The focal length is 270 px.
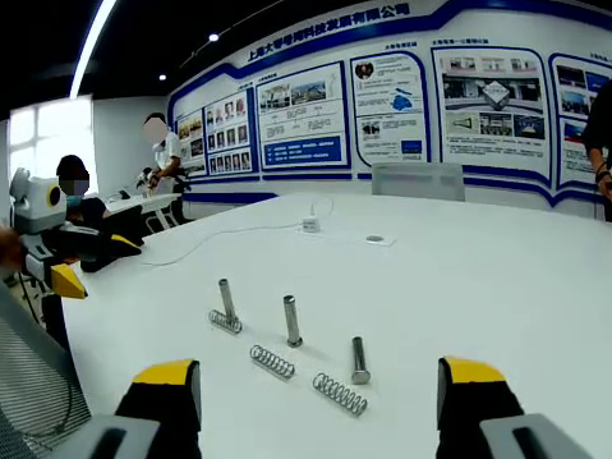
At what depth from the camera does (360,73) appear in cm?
210.6

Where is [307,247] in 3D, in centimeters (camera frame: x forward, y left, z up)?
(57.8, -0.3, -3.8)

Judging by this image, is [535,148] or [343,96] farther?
[343,96]

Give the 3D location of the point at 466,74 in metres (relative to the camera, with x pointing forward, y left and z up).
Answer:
(1.577, -1.239, 1.231)

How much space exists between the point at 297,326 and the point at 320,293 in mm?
119

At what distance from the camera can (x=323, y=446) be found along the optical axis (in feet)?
0.490

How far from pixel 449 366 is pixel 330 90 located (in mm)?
2631

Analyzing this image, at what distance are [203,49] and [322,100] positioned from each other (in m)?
2.201

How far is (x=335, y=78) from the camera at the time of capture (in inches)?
89.14

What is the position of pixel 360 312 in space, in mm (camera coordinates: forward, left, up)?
(324, -69, -105)

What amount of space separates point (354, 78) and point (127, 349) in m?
2.519

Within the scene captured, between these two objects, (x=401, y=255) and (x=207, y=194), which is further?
(x=207, y=194)

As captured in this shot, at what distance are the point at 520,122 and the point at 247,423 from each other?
2.308m

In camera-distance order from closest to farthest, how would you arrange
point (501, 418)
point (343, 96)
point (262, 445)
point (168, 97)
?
point (501, 418) < point (262, 445) < point (343, 96) < point (168, 97)

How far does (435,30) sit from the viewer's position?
1585mm

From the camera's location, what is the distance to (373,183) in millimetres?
1198

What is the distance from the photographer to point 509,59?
1.309 metres

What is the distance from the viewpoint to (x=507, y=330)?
0.760 ft

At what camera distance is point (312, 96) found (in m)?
2.462

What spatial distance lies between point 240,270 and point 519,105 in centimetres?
220.5

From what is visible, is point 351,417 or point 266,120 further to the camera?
point 266,120

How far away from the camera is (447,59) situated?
5.326 feet

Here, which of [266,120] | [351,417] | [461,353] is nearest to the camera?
[351,417]
